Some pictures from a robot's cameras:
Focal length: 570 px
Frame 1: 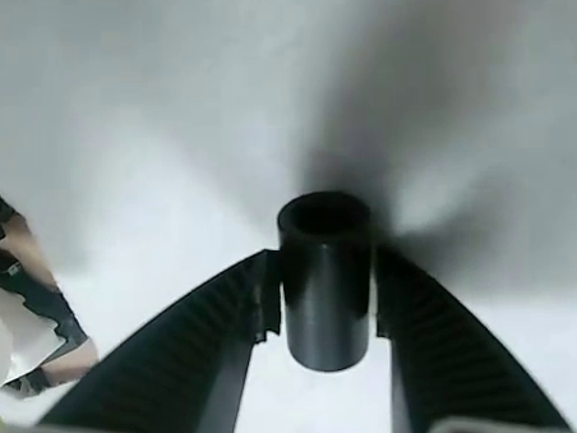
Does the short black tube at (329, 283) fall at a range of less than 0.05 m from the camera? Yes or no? no
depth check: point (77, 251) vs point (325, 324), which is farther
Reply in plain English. Point (77, 251), by depth.
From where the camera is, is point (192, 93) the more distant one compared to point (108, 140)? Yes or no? no
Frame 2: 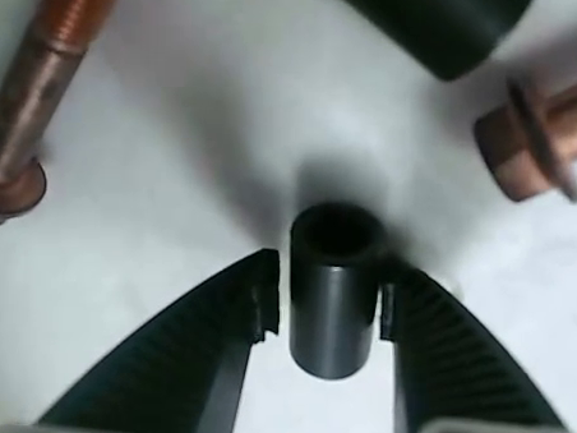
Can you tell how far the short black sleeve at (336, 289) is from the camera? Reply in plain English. I'd say 0.113 m.
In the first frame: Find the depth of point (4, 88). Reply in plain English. 0.172 m from the camera.
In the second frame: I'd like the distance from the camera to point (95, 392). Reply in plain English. Roughly 0.091 m.
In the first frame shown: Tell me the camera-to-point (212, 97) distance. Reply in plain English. That's 0.135 m.
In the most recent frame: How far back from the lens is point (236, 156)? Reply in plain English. I'd say 0.117 m.
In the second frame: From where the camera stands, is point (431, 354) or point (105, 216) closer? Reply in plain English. Point (431, 354) is in front.
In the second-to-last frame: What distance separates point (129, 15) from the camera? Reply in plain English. The depth is 0.133 m.
